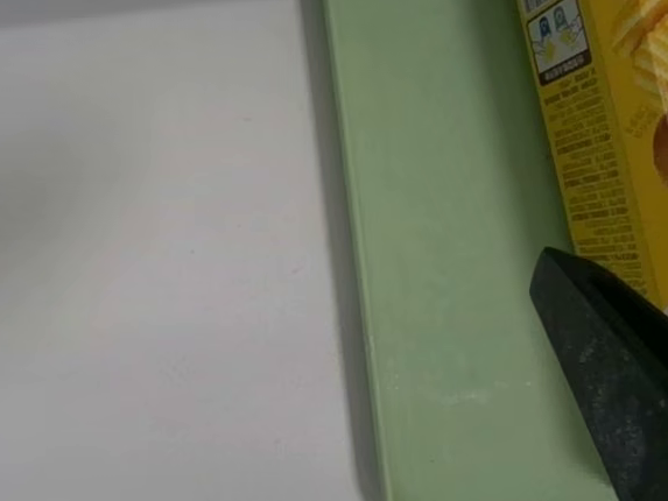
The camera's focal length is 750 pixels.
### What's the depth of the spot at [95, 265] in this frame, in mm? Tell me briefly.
Relative to the camera, the spot at [95, 265] sits at a depth of 276 mm.

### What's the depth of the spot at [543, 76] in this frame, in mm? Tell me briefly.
Relative to the camera, the spot at [543, 76] sits at a depth of 296 mm.

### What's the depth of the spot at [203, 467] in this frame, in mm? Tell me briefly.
Relative to the camera, the spot at [203, 467] sits at a depth of 280 mm.

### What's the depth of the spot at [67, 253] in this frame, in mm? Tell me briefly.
Relative to the camera, the spot at [67, 253] sits at a depth of 273 mm.

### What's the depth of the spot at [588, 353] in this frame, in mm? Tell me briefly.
Relative to the camera, the spot at [588, 353] sits at a depth of 114 mm.

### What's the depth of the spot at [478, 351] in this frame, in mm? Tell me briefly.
Relative to the camera, the spot at [478, 351] sits at a depth of 303 mm.

